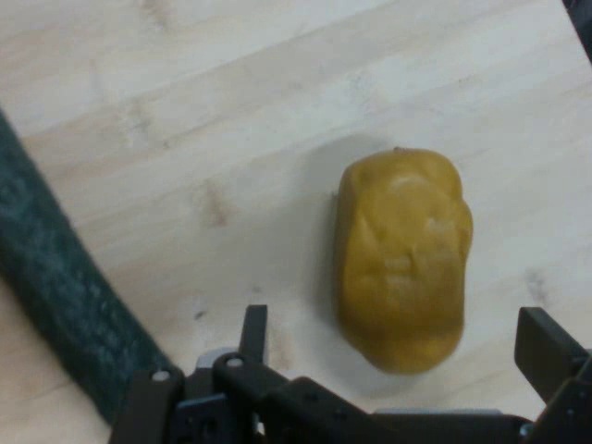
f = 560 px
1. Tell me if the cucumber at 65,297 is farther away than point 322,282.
No
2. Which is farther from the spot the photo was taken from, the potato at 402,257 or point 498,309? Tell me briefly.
The farther one is point 498,309.
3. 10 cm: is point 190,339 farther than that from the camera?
Yes
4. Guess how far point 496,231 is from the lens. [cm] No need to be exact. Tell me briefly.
Maybe 27 cm.
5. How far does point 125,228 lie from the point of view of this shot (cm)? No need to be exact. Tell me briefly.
I'd say 26 cm.
